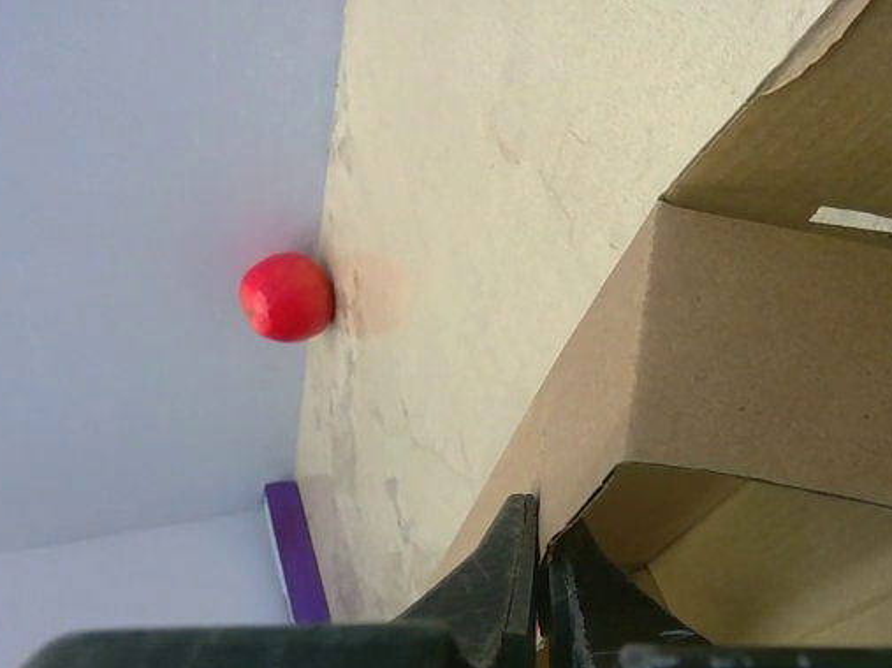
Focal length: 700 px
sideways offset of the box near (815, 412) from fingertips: 3.9 cm right
